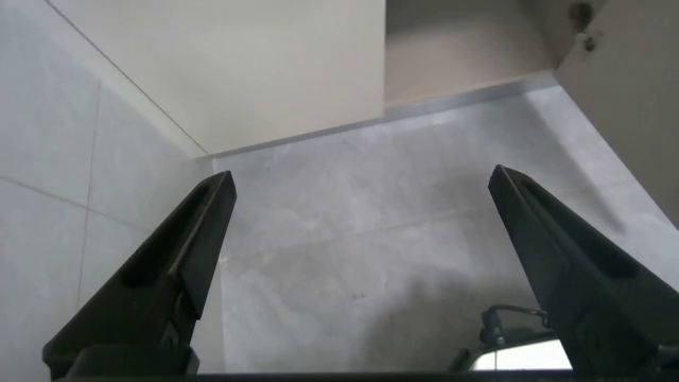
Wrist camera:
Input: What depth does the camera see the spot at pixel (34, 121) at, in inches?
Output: about 14.8 in
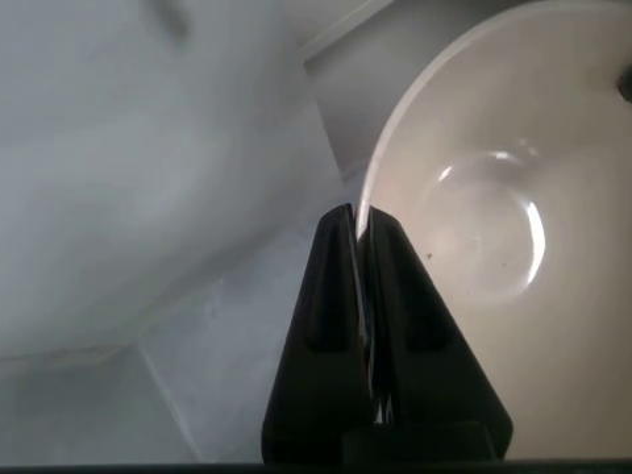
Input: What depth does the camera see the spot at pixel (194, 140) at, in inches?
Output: about 11.5 in
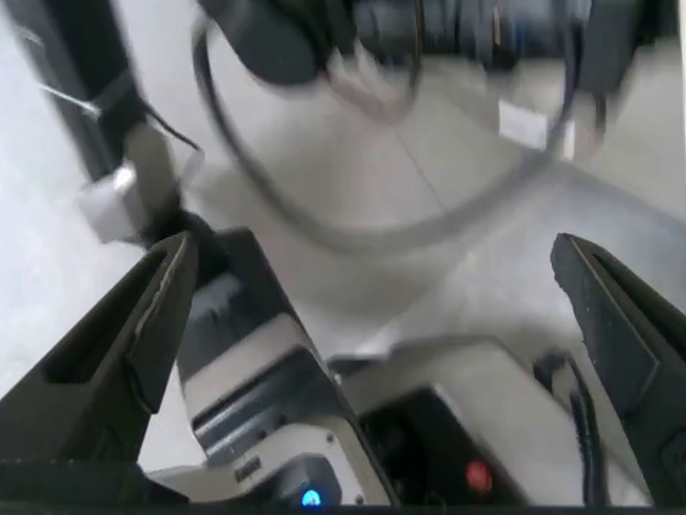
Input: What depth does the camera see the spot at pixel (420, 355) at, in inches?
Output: about 28.8 in
